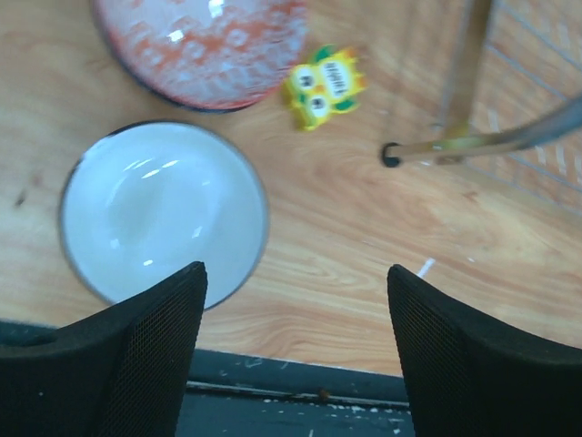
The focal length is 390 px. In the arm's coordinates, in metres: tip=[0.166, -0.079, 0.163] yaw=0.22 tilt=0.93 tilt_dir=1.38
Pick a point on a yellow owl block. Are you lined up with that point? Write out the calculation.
Yellow owl block: pixel (323, 84)
Spot straight below the gripper: (213, 243)
Error right in the image ≈ 0.094 m
Error up in the image ≈ 0.120 m
Image right, in the arm's axes = (cos(yaw), sin(yaw)) = (cos(0.22), sin(0.22)) = (0.976, 0.218)
Image up, in the arm's axes = (-sin(yaw), cos(yaw)) = (-0.218, 0.976)
Move = error right × image right + error up × image up = 0.094 × (0.976, 0.218) + 0.120 × (-0.218, 0.976) = (0.066, 0.138) m
New position = tip + move = (0.166, -0.079) + (0.066, 0.138) = (0.232, 0.059) m
Distance to move = √(0.066² + 0.138²) = 0.153 m
Lined up (within 0.02 m)? 0.153 ≥ 0.02, so no
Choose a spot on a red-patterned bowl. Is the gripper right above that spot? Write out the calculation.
Red-patterned bowl: pixel (211, 50)
Spot straight below the gripper: (213, 243)
Error right in the image ≈ 0.003 m
Error up in the image ≈ 0.126 m
Image right, in the arm's axes = (cos(yaw), sin(yaw)) = (cos(0.22), sin(0.22)) = (0.976, 0.218)
Image up, in the arm's axes = (-sin(yaw), cos(yaw)) = (-0.218, 0.976)
Move = error right × image right + error up × image up = 0.003 × (0.976, 0.218) + 0.126 × (-0.218, 0.976) = (-0.025, 0.124) m
New position = tip + move = (0.166, -0.079) + (-0.025, 0.124) = (0.141, 0.045) m
Distance to move = √((-0.025)² + 0.124²) = 0.126 m
Lined up (within 0.02 m)? 0.126 ≥ 0.02, so no
